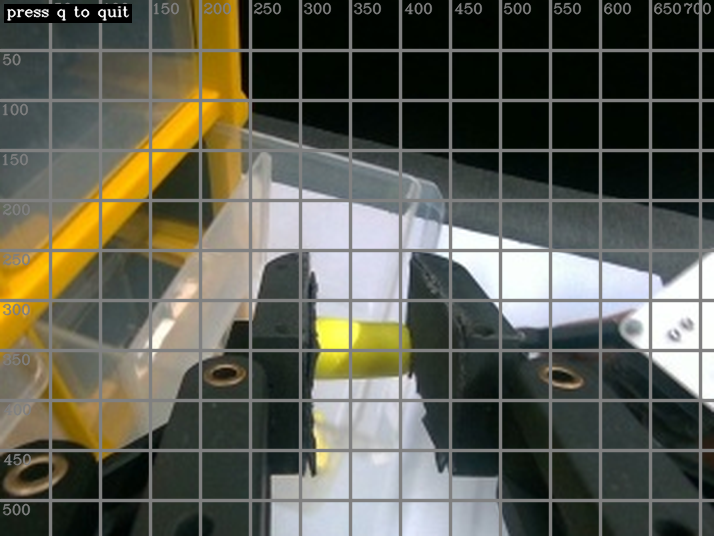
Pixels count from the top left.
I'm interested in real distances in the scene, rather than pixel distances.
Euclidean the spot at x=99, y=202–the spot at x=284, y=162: 8.4 cm
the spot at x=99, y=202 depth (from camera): 15.2 cm
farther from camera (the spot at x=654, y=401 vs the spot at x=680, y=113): the spot at x=680, y=113
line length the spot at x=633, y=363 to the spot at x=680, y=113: 131.4 cm
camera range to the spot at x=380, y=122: 148.7 cm
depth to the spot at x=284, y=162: 21.5 cm
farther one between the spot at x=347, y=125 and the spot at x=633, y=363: the spot at x=347, y=125
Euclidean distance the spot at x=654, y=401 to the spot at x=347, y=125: 136.8 cm
